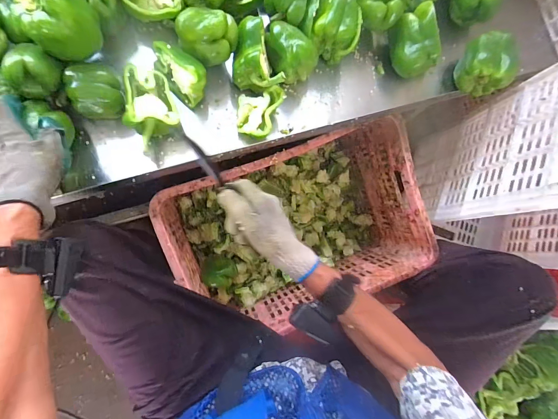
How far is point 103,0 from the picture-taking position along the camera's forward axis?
1.438 feet

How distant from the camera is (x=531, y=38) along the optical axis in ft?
2.098

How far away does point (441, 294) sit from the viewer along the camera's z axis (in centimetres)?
61.3

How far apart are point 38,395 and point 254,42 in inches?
20.11

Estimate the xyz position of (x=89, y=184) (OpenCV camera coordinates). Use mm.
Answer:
(-302, -39, 470)

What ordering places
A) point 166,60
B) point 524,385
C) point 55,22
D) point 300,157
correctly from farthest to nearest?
1. point 300,157
2. point 524,385
3. point 166,60
4. point 55,22

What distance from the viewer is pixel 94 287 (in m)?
0.373

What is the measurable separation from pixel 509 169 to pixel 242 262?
0.573 metres

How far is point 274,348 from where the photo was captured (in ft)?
1.676

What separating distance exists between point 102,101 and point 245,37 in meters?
0.233

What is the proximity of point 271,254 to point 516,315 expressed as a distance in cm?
37.7

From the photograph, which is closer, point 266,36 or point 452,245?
point 266,36

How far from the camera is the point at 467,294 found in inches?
21.39

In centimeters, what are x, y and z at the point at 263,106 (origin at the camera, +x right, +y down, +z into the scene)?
(-2.5, -16.2, 48.7)

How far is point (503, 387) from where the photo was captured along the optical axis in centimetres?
60.9

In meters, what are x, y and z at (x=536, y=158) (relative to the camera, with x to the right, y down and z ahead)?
(0.443, -0.086, 0.554)

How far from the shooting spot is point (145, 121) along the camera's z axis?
0.429 m

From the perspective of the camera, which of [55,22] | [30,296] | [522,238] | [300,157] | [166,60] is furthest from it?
[522,238]

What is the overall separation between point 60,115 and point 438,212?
0.765 metres

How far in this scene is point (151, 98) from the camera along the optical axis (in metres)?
0.443

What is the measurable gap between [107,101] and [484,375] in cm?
83.8

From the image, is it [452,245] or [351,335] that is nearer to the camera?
[351,335]
